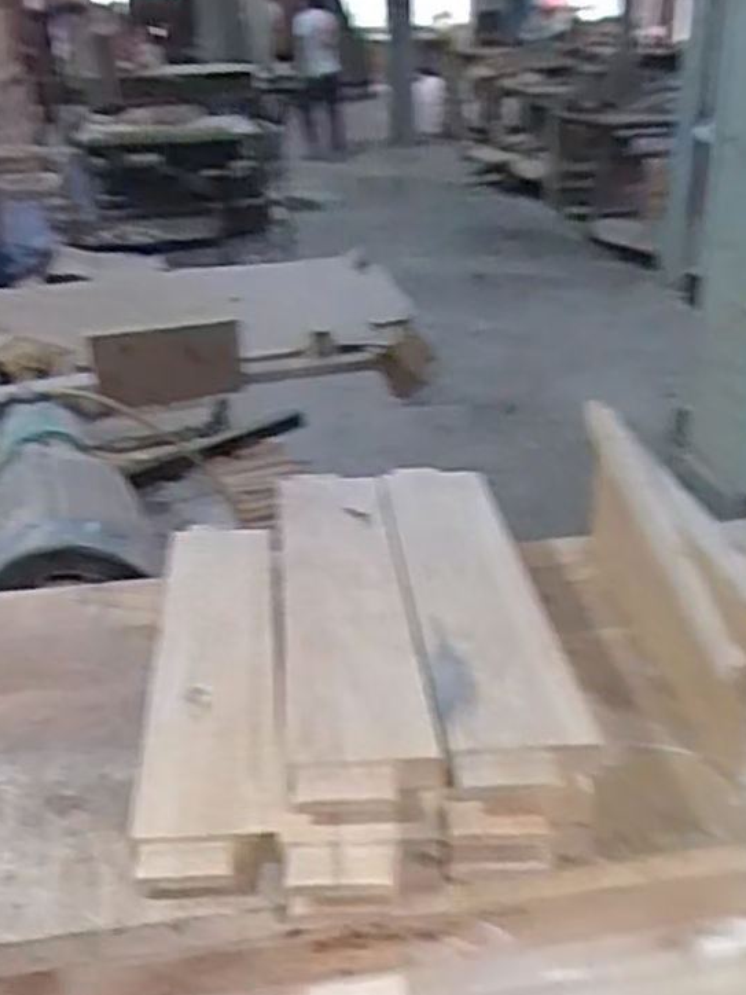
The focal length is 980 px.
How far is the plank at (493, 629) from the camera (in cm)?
57.8
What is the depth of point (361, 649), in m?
0.578
